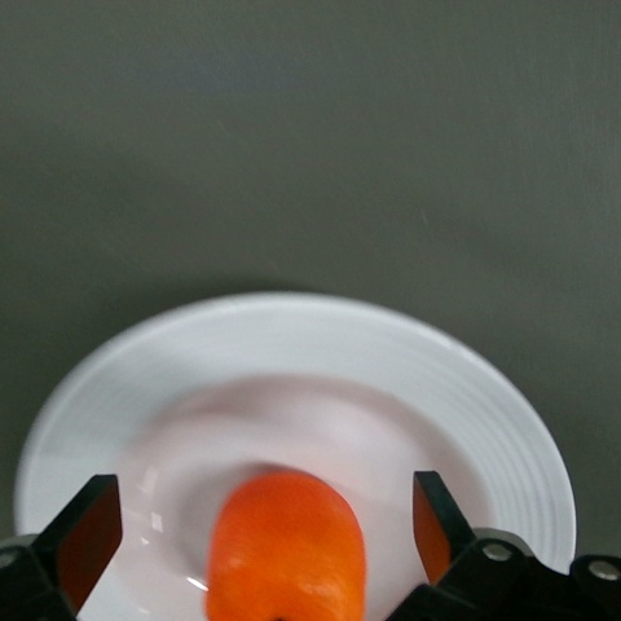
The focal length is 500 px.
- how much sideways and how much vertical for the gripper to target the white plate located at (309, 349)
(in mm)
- 14 millimeters to the right, 49 millimeters up
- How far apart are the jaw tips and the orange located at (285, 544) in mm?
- 15 millimeters
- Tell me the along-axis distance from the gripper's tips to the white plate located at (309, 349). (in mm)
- 17 millimeters
